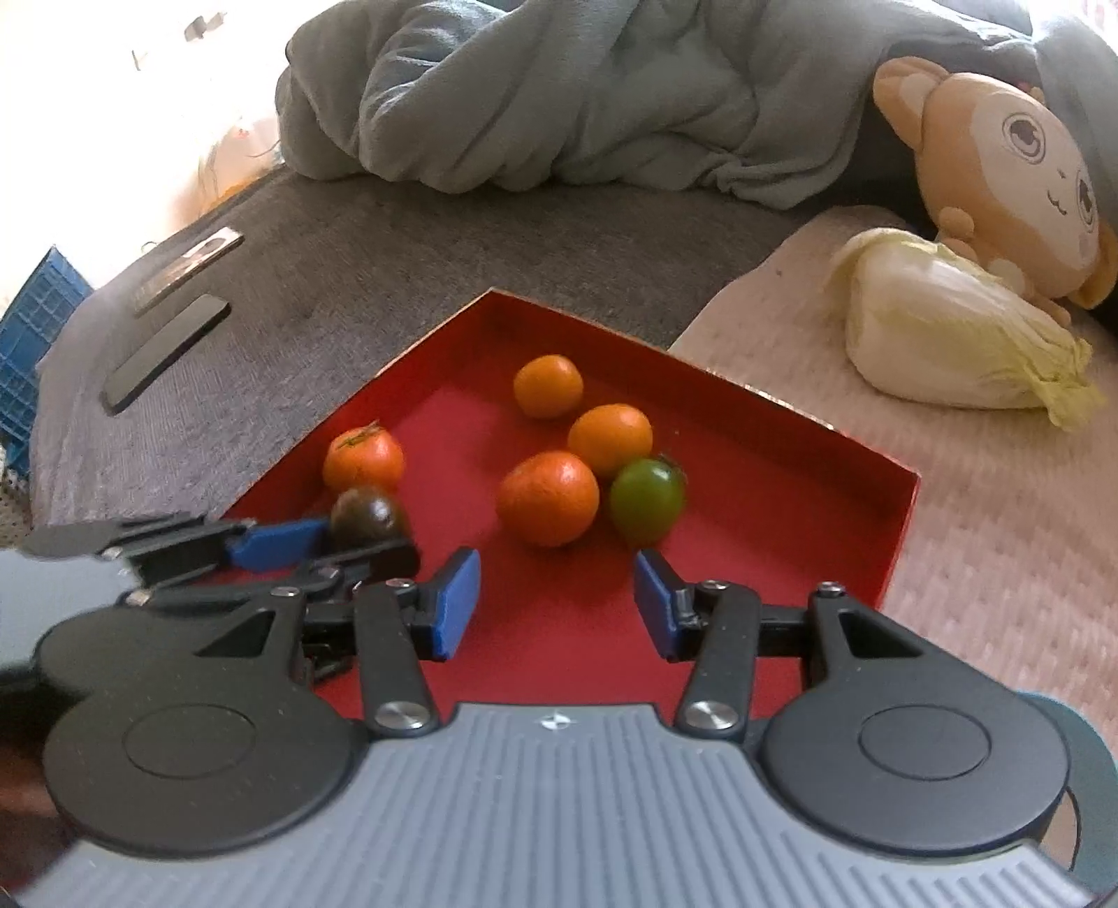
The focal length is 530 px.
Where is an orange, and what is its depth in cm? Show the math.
Position in the image: (549, 496)
Edge pixels: (515, 534), (585, 463)
Apparent size = √((585 − 515)² + (534 − 463)²) = 100 px
Real size ≈ 3.8 cm
Depth = focal length × real size / apparent size = 530 × 3.8 / 100 = 20.1 cm
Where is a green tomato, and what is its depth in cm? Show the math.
Position in the image: (650, 489)
Edge pixels: (622, 535), (670, 463)
Apparent size = √((670 − 622)² + (535 − 463)²) = 87 px
Real size ≈ 3.4 cm
Depth = focal length × real size / apparent size = 530 × 3.4 / 87 = 20.7 cm
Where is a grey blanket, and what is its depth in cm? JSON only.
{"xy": [743, 99], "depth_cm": 34.8}
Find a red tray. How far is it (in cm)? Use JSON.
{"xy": [789, 506], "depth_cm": 20.9}
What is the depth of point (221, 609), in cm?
11.8
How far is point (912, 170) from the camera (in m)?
0.306
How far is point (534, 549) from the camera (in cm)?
21.4
